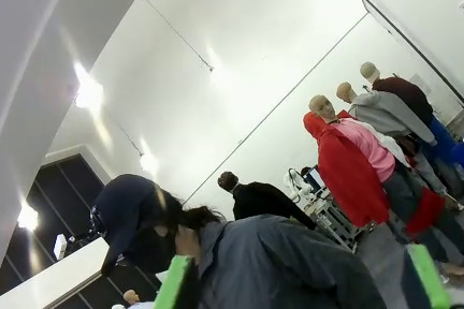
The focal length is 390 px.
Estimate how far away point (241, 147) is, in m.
5.908
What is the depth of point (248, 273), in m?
0.833
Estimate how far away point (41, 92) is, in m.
1.646
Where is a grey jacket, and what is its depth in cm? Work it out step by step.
Location: (380, 109)
Endpoints: (358, 96), (434, 141)
Span in the image = sqrt((434 - 358)**2 + (141 - 96)**2) = 88 px
True span ~ 80.3 cm
Depth = focal length * true span / span in the image = 390 * 80.3 / 88 = 355.9 cm
